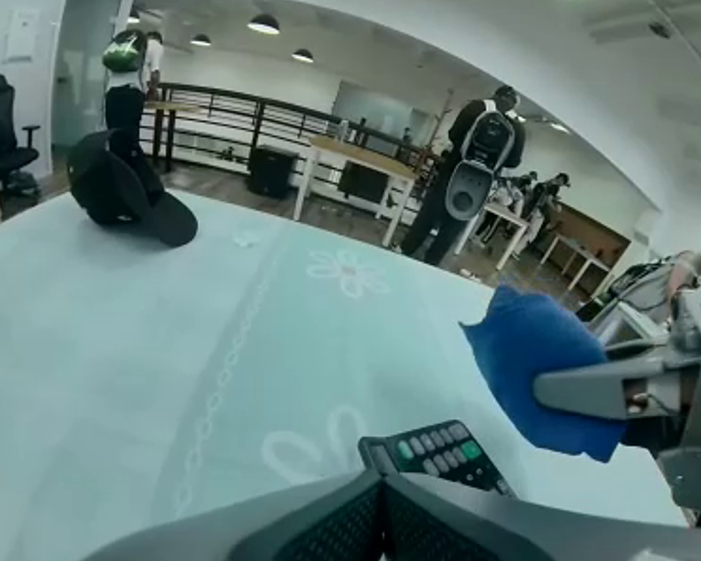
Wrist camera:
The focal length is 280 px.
**What's the camera's distance to pixel (519, 89), in meters? Roughly is fine.**
In this image, the depth of pixel (519, 89) is roughly 2.8 metres.

**Could you estimate how much farther pixel (149, 136) is from the camera than pixel (417, 371), in meters? Roughly is fine.**
The front-to-back separation from pixel (417, 371) back to pixel (149, 136) is 2.9 metres.

**What's the straight distance from pixel (519, 89) over to pixel (149, 136), in meters? Roughly is fine.**
A straight line from pixel (519, 89) to pixel (149, 136) would be 4.4 metres long.

**What's the z-distance of pixel (381, 366) from the camera, in meters? Roughly is fine.**
From the lens, pixel (381, 366) is about 0.3 metres away.

**between the calculator at (430, 450) and pixel (210, 358) which is further from camera**
Seen from the camera, of the calculator at (430, 450) and pixel (210, 358) the further one is pixel (210, 358).

**Tell me the distance from the viewpoint to pixel (632, 196). (in meters) Roughly is fine.**
Relative to the camera, pixel (632, 196) sits at a depth of 3.6 metres.

